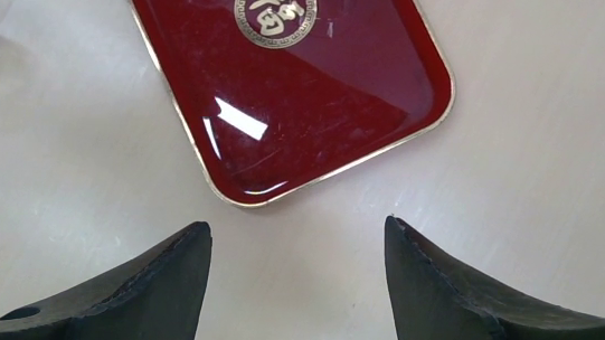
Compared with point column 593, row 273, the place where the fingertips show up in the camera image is higher.
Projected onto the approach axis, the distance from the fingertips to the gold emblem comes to 198 mm.
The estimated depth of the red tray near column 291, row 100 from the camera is 293 mm.
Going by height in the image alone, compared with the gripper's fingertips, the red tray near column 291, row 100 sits higher.
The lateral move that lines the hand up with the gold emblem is 17 mm to the left.
